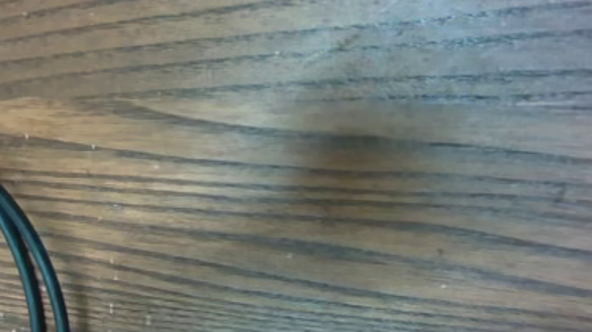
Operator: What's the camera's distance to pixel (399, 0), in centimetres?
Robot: Pixel (399, 0) sits about 13.9 centimetres away.
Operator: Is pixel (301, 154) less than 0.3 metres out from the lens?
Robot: yes
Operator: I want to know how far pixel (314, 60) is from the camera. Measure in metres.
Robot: About 0.142 metres from the camera.
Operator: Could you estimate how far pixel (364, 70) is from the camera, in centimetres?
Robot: Pixel (364, 70) sits about 14.0 centimetres away.
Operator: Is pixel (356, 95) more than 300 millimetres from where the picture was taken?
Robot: no
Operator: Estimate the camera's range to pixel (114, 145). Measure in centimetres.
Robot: Looks like 15.0 centimetres.
